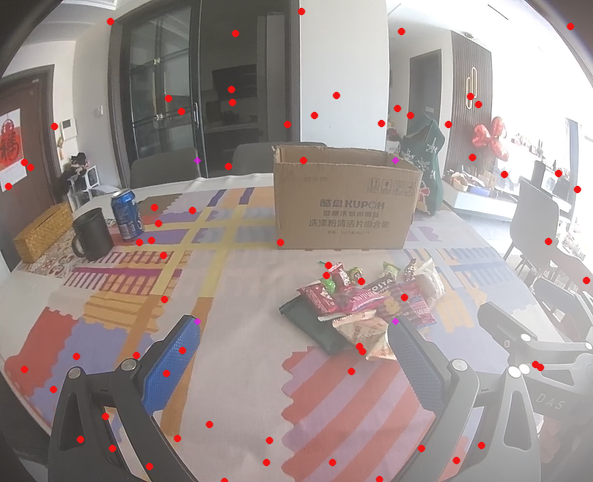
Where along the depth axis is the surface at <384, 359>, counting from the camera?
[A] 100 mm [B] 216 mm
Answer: B
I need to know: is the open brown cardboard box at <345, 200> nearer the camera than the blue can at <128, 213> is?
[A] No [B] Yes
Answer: B
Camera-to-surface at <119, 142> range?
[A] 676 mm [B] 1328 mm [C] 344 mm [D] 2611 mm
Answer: B
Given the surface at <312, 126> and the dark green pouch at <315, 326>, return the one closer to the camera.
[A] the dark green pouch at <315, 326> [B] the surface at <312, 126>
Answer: A
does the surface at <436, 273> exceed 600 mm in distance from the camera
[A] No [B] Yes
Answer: A
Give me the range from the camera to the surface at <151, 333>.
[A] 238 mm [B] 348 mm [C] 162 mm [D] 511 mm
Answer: A
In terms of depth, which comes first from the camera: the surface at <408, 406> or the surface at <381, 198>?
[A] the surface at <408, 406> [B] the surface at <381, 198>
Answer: A
